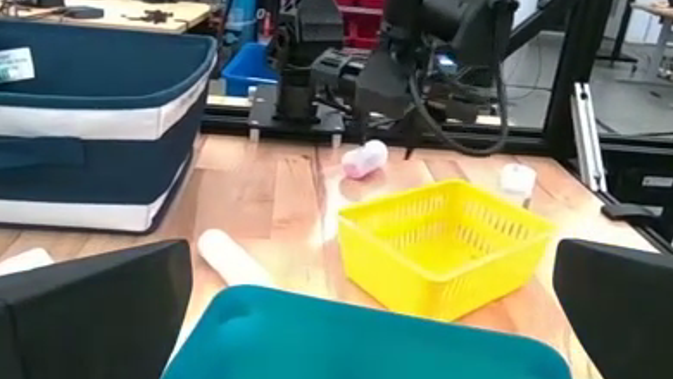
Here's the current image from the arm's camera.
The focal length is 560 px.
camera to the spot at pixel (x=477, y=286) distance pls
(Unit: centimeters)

40.1

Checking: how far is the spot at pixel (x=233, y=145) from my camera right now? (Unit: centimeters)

70.0

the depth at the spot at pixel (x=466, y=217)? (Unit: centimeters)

50.5

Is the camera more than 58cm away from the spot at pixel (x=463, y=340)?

No.

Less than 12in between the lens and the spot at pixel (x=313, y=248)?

No.

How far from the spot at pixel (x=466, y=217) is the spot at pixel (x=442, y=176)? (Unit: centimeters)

16.9

